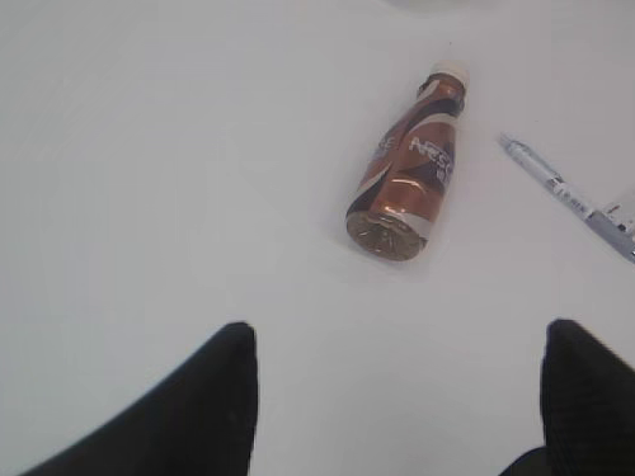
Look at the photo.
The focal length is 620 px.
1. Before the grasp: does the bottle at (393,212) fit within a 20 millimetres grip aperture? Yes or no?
no
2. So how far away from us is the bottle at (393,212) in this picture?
39.8 centimetres
